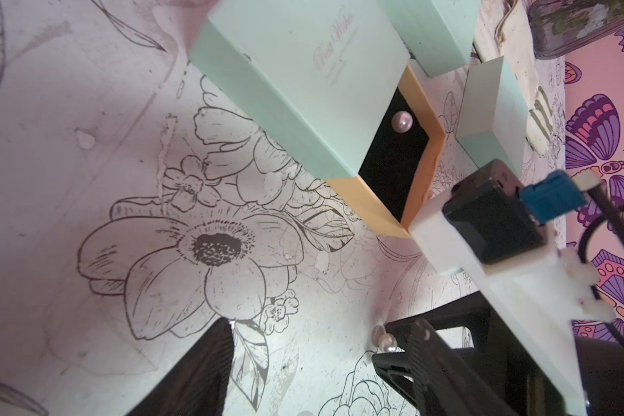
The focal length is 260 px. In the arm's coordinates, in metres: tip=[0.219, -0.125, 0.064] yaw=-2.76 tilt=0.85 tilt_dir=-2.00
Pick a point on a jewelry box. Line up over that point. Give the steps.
Jewelry box: at (297, 56)
Spot straight below the gripper: (253, 293)
Offset right in the image ≈ 0.002 m
Offset up in the image ≈ 0.106 m
Image right, in the arm's axes = (cos(yaw), sin(yaw)) = (cos(-2.76), sin(-2.76)) = (-0.928, -0.372)
Image up, in the arm's axes = (-sin(yaw), cos(yaw)) = (0.372, -0.928)
Move = offset right × image right + offset up × image up = 0.002 × (-0.928, -0.372) + 0.106 × (0.372, -0.928) = (0.038, -0.099) m
New position = tip + move = (0.219, -0.125) + (0.038, -0.099) = (0.257, -0.224) m
Distance to move = √(0.038² + (-0.099)²) = 0.106 m
Lined up before the move (within 0.02 m)? 0.106 ≥ 0.02, so no
